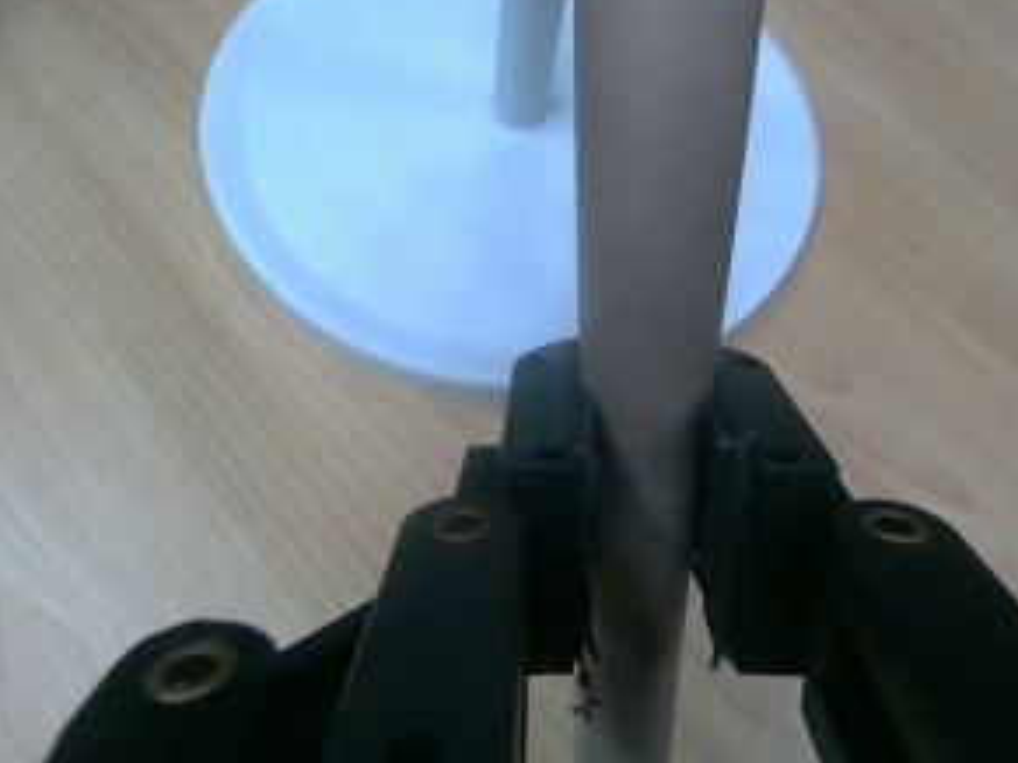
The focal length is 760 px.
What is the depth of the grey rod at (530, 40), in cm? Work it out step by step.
True size ~ 1.8 cm
Opposite edges: (498, 38), (557, 43)
Size in pixels = sqrt((557 - 498)**2 + (43 - 38)**2) = 59 px
Depth = focal length * true size / size in pixels = 760 * 1.8 / 59 = 23.2 cm
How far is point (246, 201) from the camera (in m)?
0.235
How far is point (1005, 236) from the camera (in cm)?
27.5
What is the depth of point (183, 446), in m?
0.211
